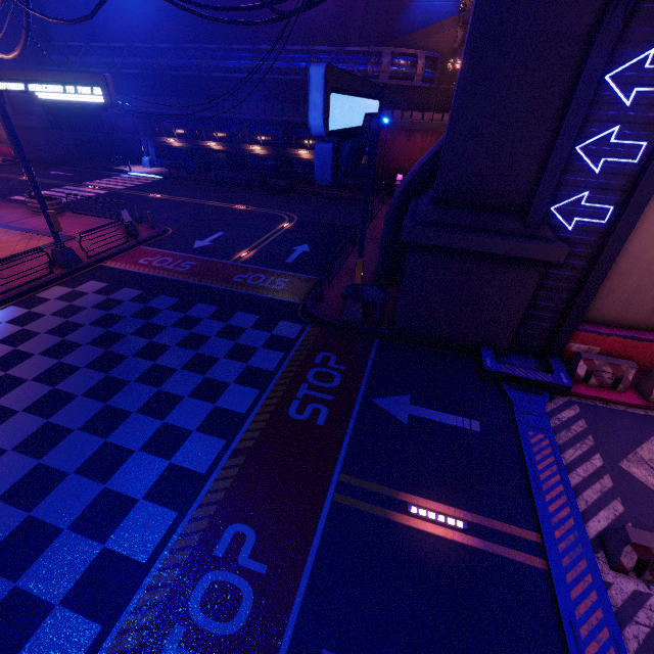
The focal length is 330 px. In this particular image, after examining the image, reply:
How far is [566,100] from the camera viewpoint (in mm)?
7734

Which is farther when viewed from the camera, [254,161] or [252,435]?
[254,161]

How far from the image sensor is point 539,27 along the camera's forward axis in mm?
7207

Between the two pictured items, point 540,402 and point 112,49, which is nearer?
point 540,402

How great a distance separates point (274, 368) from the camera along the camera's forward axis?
10352mm

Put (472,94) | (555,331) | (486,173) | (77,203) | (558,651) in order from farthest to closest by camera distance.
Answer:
1. (77,203)
2. (555,331)
3. (486,173)
4. (472,94)
5. (558,651)

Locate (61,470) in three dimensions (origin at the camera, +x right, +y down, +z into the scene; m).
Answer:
(-5.87, 3.18, 7.24)

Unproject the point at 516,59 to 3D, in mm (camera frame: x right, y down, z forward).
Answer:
(4416, -6225, 7617)

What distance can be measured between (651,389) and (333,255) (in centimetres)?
1157

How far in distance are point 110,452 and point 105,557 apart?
7.83 ft

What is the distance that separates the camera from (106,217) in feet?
69.7

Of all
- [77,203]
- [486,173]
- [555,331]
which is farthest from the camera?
[77,203]

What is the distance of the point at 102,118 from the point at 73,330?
7.25 m

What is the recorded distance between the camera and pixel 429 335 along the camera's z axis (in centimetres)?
1163

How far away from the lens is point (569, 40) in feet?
23.7

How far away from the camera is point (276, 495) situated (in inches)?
276

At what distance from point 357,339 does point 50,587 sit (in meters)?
9.40

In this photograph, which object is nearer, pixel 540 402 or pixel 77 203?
pixel 540 402

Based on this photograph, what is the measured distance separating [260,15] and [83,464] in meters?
48.3

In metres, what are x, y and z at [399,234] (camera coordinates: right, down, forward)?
(3.09, -3.97, 14.05)

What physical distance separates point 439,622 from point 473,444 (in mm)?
3973

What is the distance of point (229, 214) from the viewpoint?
2406 cm

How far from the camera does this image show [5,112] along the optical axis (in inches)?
474
